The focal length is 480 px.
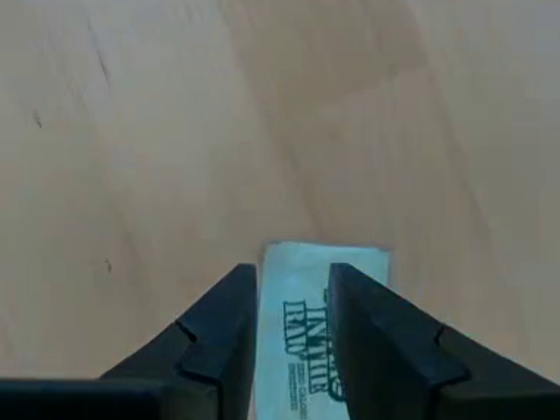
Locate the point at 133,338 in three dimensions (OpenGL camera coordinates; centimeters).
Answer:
(-4.6, -4.0, -14.4)

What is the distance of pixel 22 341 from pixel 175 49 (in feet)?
0.334

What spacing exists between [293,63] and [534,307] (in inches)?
4.03

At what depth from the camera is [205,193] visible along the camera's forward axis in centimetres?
14.4

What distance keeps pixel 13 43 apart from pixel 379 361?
0.440 feet

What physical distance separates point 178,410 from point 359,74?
12.1cm

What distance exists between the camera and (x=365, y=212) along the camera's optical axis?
0.480 feet

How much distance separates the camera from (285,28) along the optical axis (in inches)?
5.46

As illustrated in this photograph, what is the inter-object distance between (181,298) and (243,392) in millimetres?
68

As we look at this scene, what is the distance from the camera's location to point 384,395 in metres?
0.074

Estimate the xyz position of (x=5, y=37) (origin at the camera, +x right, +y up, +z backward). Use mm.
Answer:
(-83, 52, -134)

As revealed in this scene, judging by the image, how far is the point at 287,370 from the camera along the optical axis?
142 mm

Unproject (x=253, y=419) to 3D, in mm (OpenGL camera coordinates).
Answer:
(-8, -63, -142)

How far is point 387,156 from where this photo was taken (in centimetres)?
14.5

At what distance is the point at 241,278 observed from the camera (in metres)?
0.096

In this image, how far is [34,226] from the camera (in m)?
0.141

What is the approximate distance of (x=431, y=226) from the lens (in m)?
0.147

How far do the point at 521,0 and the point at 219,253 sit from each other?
0.113m
